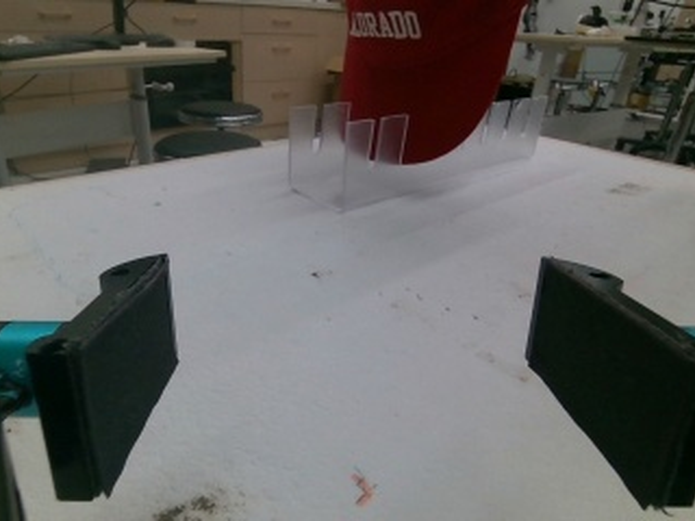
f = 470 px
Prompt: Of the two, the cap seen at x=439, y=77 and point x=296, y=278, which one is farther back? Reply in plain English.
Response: For the cap seen at x=439, y=77 versus point x=296, y=278, the deeper object is the cap seen at x=439, y=77.

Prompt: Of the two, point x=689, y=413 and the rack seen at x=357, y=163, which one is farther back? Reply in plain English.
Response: For point x=689, y=413 versus the rack seen at x=357, y=163, the deeper object is the rack seen at x=357, y=163.

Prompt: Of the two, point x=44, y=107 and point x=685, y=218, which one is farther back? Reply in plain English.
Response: For point x=44, y=107 versus point x=685, y=218, the deeper object is point x=44, y=107.

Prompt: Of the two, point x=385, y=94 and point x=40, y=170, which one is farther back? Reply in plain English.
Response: For point x=385, y=94 versus point x=40, y=170, the deeper object is point x=40, y=170.

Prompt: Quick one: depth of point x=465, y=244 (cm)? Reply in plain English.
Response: From where the picture was taken, point x=465, y=244 is about 32.6 centimeters away.

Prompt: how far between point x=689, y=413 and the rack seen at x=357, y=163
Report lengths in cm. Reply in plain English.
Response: The estimated distance from the rack seen at x=357, y=163 to point x=689, y=413 is 29.9 centimeters.

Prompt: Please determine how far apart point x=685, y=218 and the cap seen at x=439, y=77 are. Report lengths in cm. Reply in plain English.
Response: The actual distance between point x=685, y=218 and the cap seen at x=439, y=77 is close to 23.4 centimeters.

